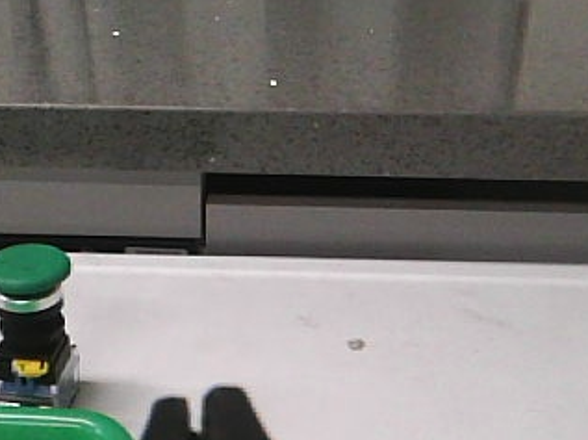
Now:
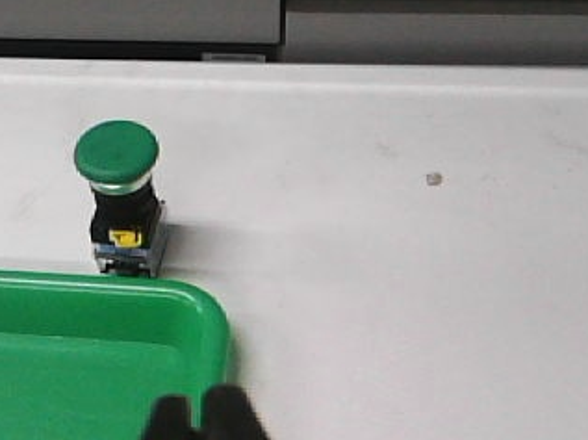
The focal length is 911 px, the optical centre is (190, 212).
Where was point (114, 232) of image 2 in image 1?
[18, 362]
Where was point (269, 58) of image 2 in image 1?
[191, 251]
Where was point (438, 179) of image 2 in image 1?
[360, 344]
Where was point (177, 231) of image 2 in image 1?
[88, 386]
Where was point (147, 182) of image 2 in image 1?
[57, 304]
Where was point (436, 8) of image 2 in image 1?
[350, 200]
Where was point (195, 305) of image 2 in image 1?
[101, 432]
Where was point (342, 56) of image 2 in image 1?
[263, 250]
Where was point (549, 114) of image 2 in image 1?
[467, 295]
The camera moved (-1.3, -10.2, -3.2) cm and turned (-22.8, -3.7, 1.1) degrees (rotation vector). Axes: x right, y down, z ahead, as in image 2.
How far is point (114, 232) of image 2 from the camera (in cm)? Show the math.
Match in image 1: (18, 362)
Lens distortion: small
Corrected for the turn = (18, 362) rotated by (22.8, 3.7, -1.1) degrees = (76, -3)
Shift in y = -3 − 232 = -235 px
Pixels from centre = -3 − 212 = -215 px
Depth = (focal length × move down − pixels from centre × move ahead) ÷ shift = (911 × (-10.2) − (-215) × (-3.2)) ÷ (-235) = (-9292.2 − 688) ÷ (-235) = -9980.2 ÷ (-235) = 42.5 cm
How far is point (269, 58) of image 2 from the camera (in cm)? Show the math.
Match in image 1: (191, 251)
Lens distortion: small
Corrected for the turn = (191, 251) rotated by (22.8, 3.7, -1.1) degrees = (250, -127)
Shift in y = -127 − 58 = -185 px
Pixels from centre = -127 − 212 = -339 px
Depth = (focal length × move down − pixels from centre × move ahead) ÷ shift = (911 × (-10.2) − (-339) × (-3.2)) ÷ (-185) = (-9292.2 − 1084.8) ÷ (-185) = -10377 ÷ (-185) = 56.1 cm
